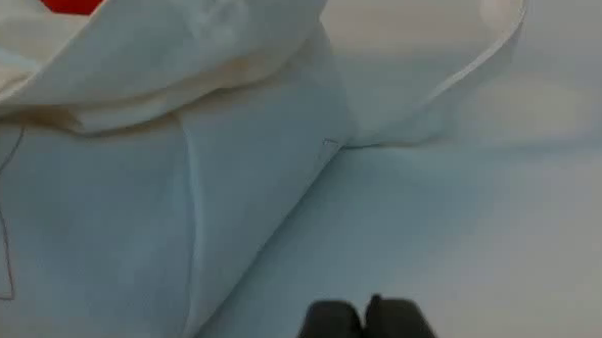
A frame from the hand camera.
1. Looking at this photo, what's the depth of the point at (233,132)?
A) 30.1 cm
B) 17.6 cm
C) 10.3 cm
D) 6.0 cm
A
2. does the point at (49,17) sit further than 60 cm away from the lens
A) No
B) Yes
A
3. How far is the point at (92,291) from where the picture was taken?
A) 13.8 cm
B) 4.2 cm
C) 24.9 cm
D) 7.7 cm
C
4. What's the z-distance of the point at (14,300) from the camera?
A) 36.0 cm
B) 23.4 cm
B
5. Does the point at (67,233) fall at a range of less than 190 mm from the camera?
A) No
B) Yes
A
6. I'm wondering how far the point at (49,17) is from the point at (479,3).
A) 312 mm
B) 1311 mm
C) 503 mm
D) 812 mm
A
